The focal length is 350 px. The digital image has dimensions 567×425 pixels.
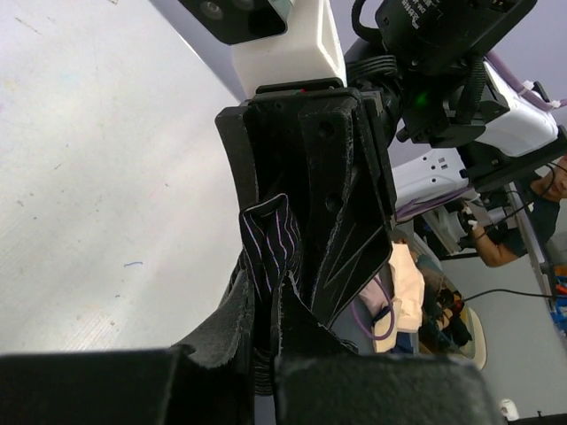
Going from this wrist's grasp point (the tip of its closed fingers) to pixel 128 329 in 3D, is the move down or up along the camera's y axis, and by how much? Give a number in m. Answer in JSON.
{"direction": "down", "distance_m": 0.108}

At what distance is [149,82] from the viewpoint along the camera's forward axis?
56.7 centimetres

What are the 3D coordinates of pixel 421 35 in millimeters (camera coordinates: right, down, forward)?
(76, -103, 196)

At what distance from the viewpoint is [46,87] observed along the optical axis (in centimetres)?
43.1

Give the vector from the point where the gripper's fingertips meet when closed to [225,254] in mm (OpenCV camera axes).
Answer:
(-93, 38, 402)

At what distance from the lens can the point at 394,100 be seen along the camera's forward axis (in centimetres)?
21.9

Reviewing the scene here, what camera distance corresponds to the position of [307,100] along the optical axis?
15.3 centimetres

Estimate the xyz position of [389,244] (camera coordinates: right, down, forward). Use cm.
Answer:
(5.6, 1.7, 19.5)

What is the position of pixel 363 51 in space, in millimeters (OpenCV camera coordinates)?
(49, -108, 226)

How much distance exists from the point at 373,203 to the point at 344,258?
0.105 ft

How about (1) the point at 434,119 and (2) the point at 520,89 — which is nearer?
(1) the point at 434,119

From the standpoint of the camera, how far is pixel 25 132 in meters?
0.392

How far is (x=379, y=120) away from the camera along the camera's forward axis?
16.4 cm

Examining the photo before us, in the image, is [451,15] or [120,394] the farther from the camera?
[451,15]

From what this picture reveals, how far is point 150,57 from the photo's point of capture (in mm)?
591

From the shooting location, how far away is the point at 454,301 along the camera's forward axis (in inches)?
46.56

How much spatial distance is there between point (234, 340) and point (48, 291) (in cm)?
36.4

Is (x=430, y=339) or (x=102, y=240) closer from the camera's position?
(x=102, y=240)

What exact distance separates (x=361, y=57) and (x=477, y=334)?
1420 mm

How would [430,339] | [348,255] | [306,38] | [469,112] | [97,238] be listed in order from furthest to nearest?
1. [430,339]
2. [97,238]
3. [469,112]
4. [348,255]
5. [306,38]

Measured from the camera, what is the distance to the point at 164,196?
50.5 centimetres

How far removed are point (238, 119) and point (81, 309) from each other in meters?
0.323

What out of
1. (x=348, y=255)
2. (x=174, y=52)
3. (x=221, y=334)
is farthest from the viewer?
(x=174, y=52)

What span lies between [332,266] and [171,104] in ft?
1.697

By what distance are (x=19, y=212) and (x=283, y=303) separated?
379 mm

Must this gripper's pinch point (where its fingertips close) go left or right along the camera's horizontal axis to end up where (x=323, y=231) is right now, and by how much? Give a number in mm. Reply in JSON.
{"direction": "right", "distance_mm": 24}

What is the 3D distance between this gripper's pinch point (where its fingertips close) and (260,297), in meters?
0.038
